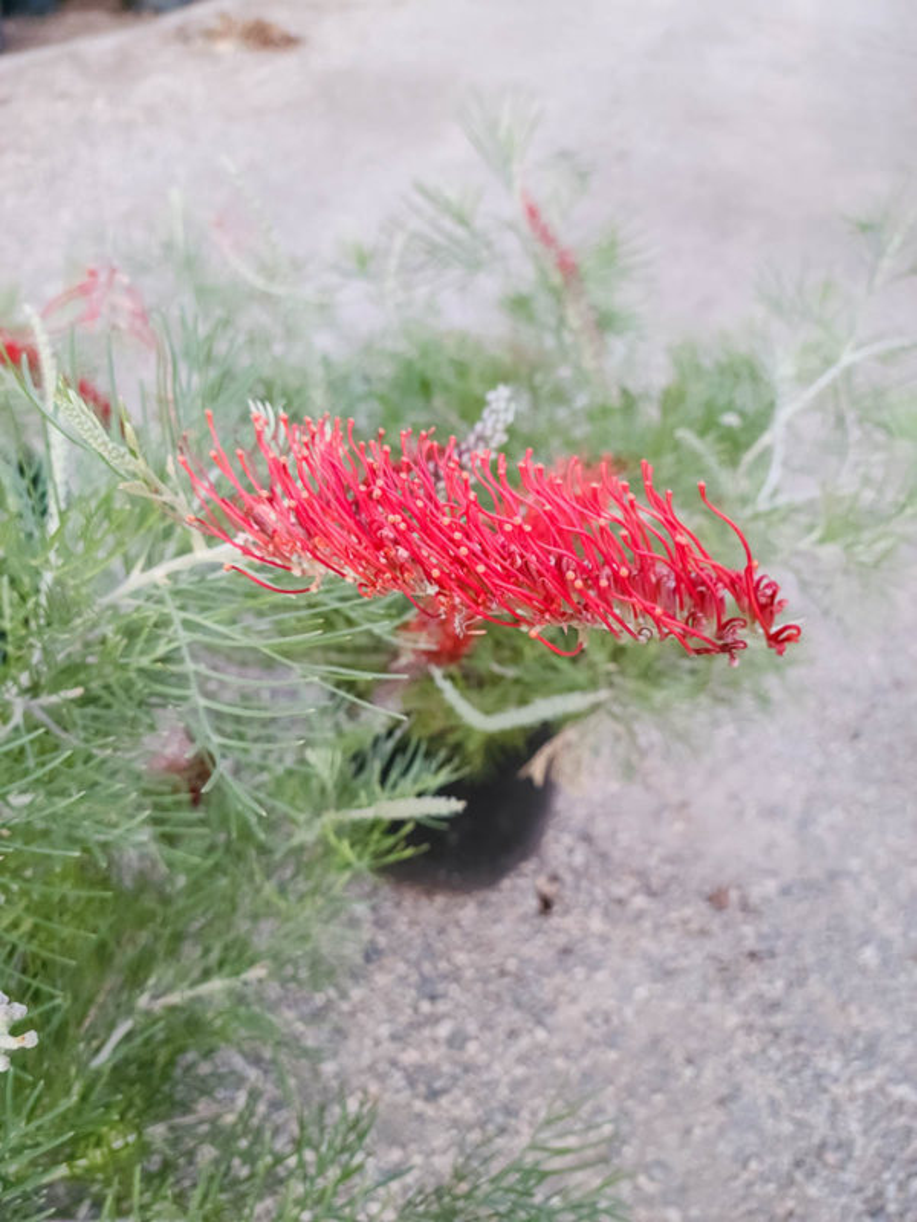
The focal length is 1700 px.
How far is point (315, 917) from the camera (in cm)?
109.8
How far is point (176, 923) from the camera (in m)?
1.053
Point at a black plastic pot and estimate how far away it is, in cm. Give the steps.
Pixel: (482, 828)
Edge pixels: (416, 885), (549, 735)
Apparent size = √((549 − 416)² + (885 − 735)²) = 200 px
Real size ≈ 17.0 cm
Depth = focal length × real size ÷ apparent size = 1700 × 17.0 ÷ 200 = 144.5 cm
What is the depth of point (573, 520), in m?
0.749
